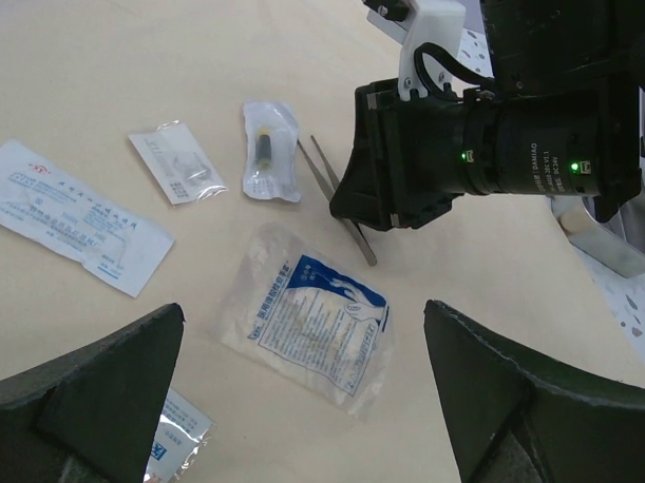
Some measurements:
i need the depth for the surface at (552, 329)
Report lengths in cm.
40.9

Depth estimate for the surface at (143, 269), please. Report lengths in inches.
10.2

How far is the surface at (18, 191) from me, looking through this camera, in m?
0.241

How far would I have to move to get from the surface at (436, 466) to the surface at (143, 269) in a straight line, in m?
0.238

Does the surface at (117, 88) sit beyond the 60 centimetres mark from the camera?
No

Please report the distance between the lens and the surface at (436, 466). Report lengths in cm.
28.2

